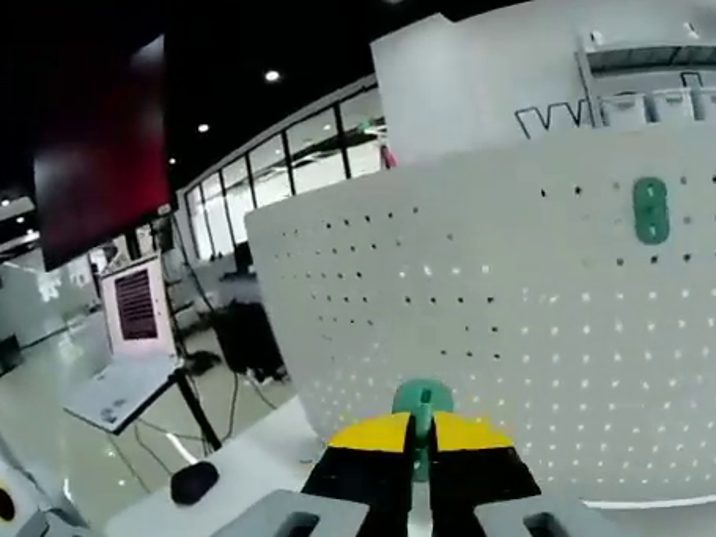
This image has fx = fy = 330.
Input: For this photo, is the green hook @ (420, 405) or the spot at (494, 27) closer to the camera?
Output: green hook @ (420, 405)
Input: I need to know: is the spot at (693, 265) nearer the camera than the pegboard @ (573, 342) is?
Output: yep
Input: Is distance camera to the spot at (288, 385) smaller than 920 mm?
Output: nope
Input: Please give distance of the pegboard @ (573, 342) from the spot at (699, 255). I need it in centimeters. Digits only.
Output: 11.8
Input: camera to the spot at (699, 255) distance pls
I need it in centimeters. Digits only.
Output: 13.0
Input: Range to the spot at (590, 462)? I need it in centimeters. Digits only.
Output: 21.9
